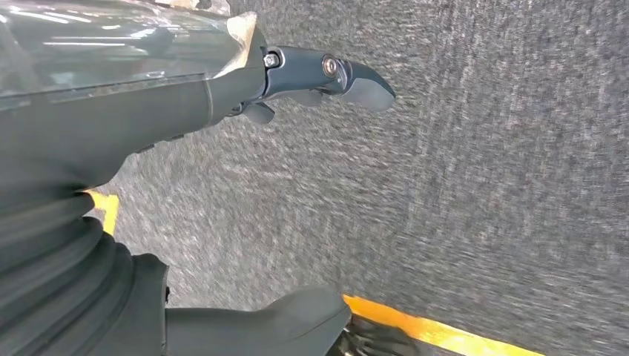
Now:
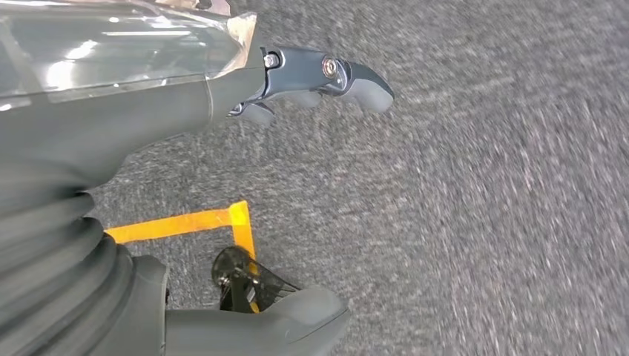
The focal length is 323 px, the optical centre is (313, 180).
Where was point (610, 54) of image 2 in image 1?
out of view
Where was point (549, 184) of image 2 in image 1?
out of view
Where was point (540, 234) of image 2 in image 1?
out of view
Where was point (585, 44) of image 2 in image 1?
out of view
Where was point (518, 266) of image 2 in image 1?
out of view
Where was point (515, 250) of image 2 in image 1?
out of view
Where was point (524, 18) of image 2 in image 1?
out of view
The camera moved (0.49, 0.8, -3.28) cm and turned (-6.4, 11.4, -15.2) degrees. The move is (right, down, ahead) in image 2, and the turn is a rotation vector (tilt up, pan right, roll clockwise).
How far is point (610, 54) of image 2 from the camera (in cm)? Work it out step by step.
In image 1: out of view, so can't triangulate
Depth: about 54.7 cm
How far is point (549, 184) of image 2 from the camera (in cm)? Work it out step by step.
In image 1: out of view, so can't triangulate
Depth: about 56.3 cm
